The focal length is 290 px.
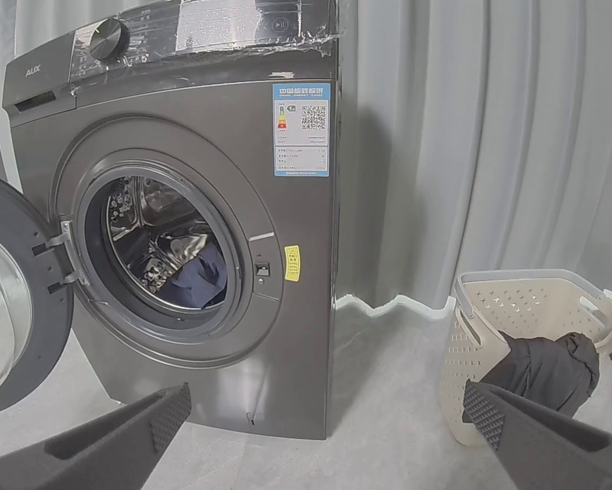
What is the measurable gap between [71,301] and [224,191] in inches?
16.26

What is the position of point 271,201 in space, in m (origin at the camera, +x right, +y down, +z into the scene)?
(-0.045, -0.057, 0.373)

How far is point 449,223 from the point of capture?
2.979 feet

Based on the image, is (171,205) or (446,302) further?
(446,302)

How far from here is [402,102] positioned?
0.762m

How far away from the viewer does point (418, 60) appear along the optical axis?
29.45 inches

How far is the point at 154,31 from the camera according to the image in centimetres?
29.2

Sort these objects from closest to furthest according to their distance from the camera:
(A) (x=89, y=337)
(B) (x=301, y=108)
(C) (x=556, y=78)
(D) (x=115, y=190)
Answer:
1. (B) (x=301, y=108)
2. (D) (x=115, y=190)
3. (A) (x=89, y=337)
4. (C) (x=556, y=78)

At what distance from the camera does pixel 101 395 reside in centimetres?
69.2

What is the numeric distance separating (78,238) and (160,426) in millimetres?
526

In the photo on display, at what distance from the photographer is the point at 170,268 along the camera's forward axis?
2.598 feet

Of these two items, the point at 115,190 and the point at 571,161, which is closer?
the point at 115,190

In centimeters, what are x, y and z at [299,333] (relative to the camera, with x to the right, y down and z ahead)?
(-1.1, 14.3, 45.7)

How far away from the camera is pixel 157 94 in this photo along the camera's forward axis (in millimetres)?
328

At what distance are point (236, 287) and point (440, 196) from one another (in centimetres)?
75.5

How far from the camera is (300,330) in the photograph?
1.489ft

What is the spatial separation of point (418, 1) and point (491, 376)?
0.984 metres
